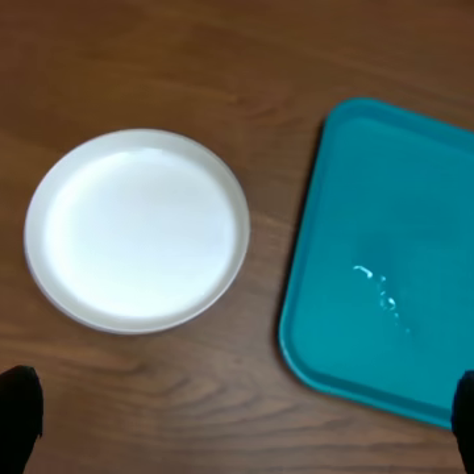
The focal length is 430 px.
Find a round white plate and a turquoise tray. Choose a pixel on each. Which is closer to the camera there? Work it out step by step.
Round white plate: pixel (136, 232), depth ≈ 37.8 cm
Turquoise tray: pixel (466, 236), depth ≈ 43.3 cm
Compare the depths: 37.8 < 43.3
Closer: round white plate
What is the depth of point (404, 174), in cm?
44.7
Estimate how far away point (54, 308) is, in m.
0.352
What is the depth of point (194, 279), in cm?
37.0
